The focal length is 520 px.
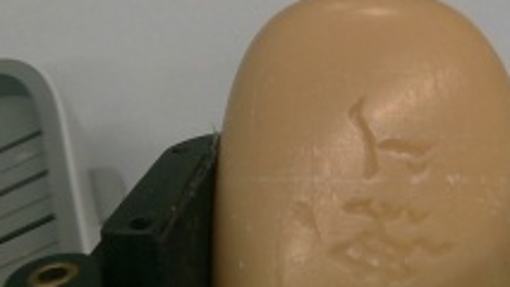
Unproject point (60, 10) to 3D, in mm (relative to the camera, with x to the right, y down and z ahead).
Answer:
(-95, -66, 270)

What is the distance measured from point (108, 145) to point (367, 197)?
0.17 metres

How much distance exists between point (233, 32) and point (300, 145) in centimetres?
18.8

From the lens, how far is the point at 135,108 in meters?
0.24

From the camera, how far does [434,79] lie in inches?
3.10

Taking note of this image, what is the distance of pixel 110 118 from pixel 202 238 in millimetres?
164

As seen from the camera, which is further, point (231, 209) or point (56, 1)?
point (56, 1)

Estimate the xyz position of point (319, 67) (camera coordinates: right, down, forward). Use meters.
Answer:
(0.010, -0.012, 0.083)

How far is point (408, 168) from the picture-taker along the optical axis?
0.07m

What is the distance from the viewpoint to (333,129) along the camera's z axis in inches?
3.06

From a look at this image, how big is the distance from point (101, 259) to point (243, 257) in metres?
0.02

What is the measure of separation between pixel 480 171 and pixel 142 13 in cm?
22.3

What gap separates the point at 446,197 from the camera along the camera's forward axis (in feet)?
0.24

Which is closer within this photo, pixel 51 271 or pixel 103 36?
pixel 51 271

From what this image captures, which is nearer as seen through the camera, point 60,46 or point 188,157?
point 188,157

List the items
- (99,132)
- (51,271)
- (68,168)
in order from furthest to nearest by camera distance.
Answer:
(99,132), (68,168), (51,271)

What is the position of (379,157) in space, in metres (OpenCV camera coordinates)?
(0.018, 0.002, 0.075)

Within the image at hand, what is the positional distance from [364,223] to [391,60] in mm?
27

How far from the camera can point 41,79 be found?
0.18 m

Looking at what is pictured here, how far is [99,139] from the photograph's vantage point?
0.753 ft

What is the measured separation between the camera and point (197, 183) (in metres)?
0.08

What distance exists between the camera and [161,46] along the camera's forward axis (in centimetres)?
25.5

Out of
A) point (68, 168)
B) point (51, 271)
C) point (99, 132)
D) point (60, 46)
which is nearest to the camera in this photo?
point (51, 271)
